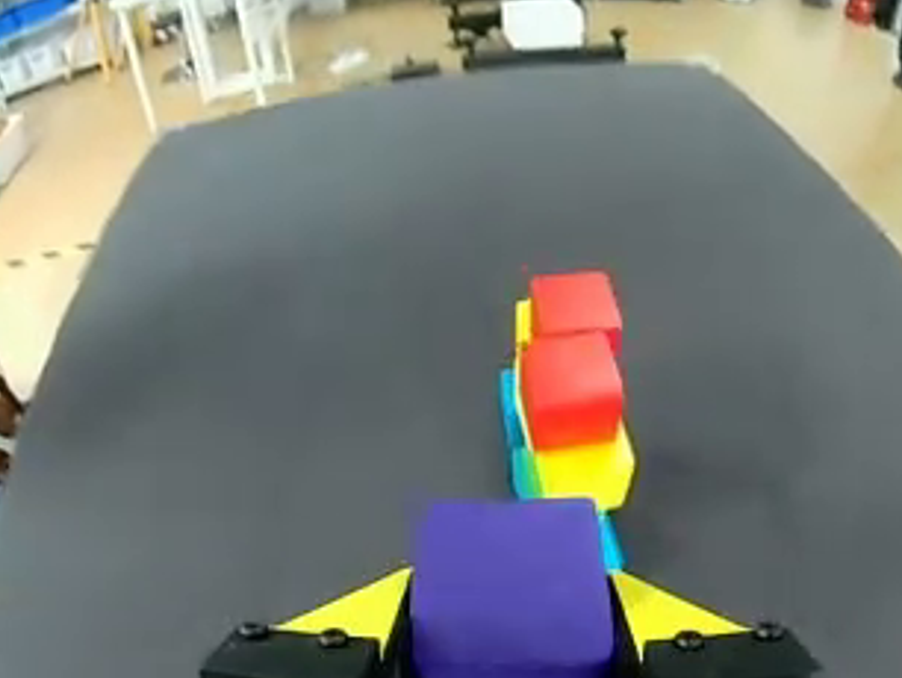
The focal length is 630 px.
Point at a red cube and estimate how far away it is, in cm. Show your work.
Location: (570, 375)
Endpoints: (567, 338), (575, 446)
Size in pixels = sqrt((575 - 567)**2 + (446 - 338)**2) = 108 px
Actual size ~ 3.8 cm
Depth = focal length * actual size / size in pixels = 630 * 3.8 / 108 = 22.2 cm
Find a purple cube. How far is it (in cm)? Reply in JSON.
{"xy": [511, 611], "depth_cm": 8.4}
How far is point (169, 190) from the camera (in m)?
0.518
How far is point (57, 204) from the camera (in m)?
1.972
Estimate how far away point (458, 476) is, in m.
0.316
